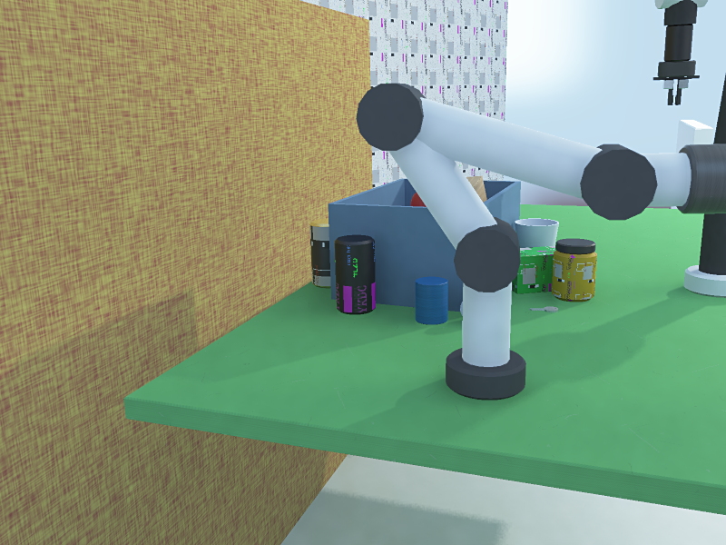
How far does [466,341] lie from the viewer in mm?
825

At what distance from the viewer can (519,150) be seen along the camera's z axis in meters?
0.74

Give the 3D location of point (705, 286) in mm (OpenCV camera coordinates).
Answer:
(588, 24, 1188)

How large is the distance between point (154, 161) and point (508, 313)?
0.74 metres

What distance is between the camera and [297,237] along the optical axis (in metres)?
1.84

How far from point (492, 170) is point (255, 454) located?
1.15 meters

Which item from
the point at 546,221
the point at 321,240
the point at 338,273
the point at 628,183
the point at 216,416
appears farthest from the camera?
the point at 546,221

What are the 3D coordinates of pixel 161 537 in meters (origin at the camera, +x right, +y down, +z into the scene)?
(-0.391, 0.513, 1.340)

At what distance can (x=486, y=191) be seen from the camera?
1.45m

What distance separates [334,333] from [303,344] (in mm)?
62

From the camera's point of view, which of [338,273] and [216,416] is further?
[338,273]

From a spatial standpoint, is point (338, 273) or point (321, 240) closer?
point (338, 273)

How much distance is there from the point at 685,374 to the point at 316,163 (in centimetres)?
126.1

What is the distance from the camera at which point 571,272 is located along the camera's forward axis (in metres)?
1.16

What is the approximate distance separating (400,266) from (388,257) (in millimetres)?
25

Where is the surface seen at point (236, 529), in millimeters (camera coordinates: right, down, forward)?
(-297, 602, 1623)

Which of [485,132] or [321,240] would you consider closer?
[485,132]

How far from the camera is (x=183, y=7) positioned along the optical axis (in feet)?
4.27

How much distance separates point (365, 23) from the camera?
2.22 meters

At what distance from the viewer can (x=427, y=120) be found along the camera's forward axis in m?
0.76

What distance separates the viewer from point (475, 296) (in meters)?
0.80

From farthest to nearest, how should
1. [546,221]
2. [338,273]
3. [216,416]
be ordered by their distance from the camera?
[546,221], [338,273], [216,416]

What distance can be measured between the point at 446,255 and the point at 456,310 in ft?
0.30
